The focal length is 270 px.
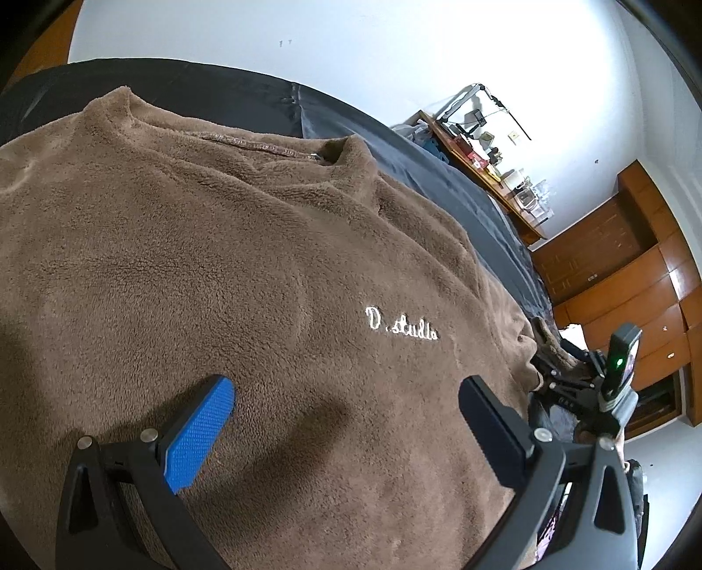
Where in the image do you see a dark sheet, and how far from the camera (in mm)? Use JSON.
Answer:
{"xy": [439, 176], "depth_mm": 403}

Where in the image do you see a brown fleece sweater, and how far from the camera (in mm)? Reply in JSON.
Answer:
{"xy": [220, 246], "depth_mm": 125}

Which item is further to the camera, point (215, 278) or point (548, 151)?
point (548, 151)

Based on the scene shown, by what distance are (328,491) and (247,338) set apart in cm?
8.2

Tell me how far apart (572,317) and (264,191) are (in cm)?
397.0

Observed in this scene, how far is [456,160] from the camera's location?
1.344 meters

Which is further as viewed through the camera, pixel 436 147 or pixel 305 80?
pixel 436 147

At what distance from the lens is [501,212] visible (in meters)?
0.569

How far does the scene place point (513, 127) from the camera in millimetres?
1478

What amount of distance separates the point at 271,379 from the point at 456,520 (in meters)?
0.161

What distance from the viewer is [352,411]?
0.128m

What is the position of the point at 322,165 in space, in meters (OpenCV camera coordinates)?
(-0.018, -0.108, 0.196)

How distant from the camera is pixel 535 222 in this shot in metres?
2.078

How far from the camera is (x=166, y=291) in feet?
0.335

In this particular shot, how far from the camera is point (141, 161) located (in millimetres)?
115

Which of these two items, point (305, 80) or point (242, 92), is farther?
point (305, 80)

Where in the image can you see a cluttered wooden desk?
[492,167]

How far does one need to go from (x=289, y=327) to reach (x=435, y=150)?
1.649 meters

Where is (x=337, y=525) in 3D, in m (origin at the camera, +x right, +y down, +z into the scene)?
(-0.004, 0.108, 0.096)

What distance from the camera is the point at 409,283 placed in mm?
192
